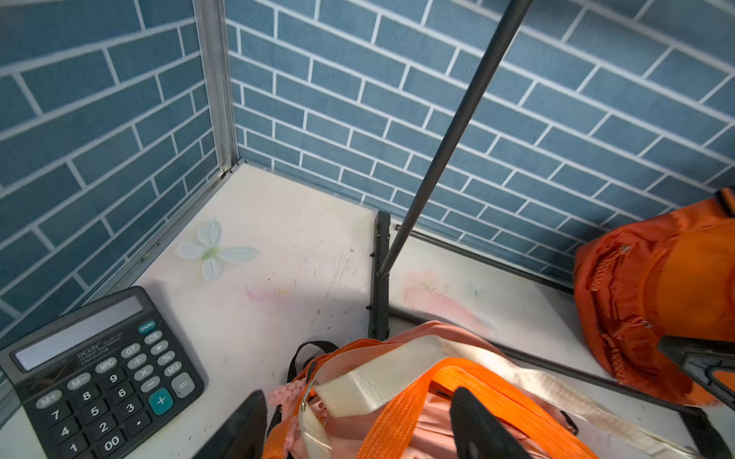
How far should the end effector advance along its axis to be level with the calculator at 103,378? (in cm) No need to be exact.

11 cm

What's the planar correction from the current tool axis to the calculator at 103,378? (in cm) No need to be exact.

Left: 25 cm / down: 14 cm

